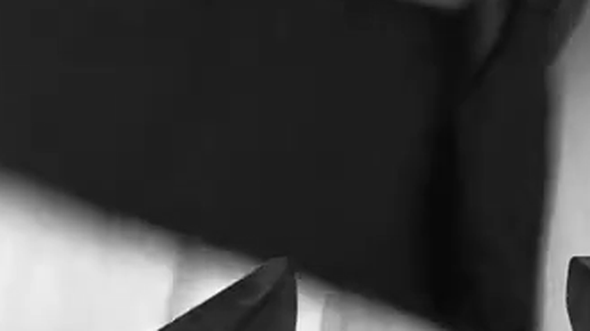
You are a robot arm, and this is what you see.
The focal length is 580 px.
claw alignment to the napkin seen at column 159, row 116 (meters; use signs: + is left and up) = +0.08, +0.01
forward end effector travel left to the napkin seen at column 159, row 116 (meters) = 0.09
